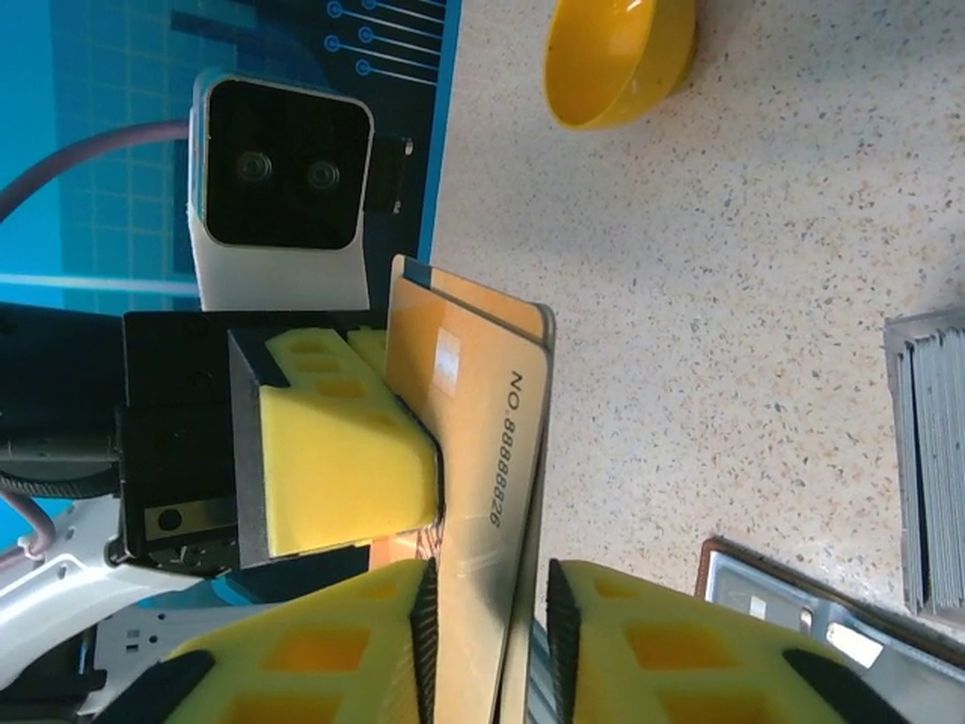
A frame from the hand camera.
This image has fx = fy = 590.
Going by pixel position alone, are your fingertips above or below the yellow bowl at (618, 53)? Below.
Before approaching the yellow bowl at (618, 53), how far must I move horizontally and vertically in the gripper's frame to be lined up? 8.5 centimetres right, 8.7 centimetres up.
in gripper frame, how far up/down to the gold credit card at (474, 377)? 2.9 centimetres up.
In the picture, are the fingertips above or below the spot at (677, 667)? Above.
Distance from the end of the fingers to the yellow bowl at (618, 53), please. 39.0 centimetres.
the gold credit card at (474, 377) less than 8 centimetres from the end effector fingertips yes
